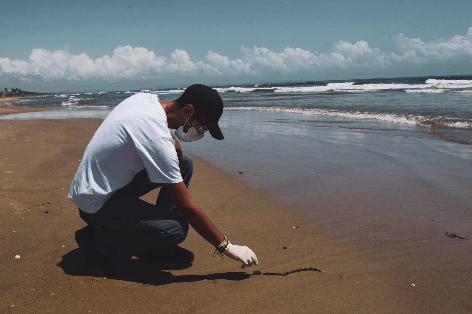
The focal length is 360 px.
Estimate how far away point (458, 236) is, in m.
2.758
